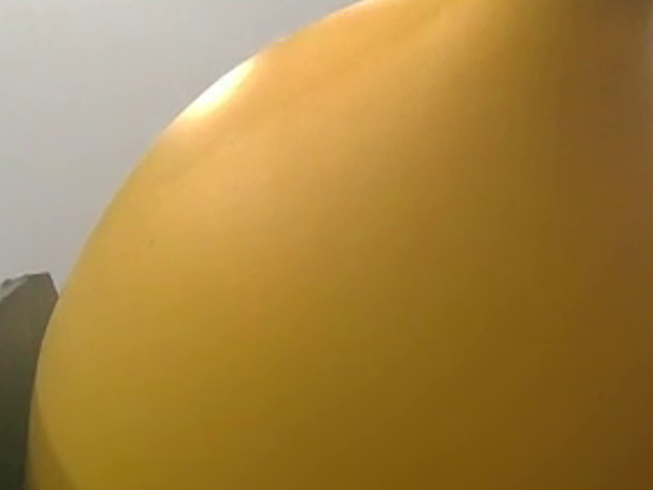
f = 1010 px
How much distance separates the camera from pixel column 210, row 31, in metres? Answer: 0.792 metres, roughly.
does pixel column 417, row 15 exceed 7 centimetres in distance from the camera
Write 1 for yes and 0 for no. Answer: 1
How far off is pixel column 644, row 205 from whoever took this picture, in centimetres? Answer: It's about 8.9 centimetres away.
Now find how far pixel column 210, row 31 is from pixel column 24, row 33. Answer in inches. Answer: That's roughly 7.0 inches.
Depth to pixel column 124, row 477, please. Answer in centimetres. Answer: It's 9.8 centimetres away.
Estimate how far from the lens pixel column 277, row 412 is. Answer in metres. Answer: Roughly 0.091 metres from the viewpoint.
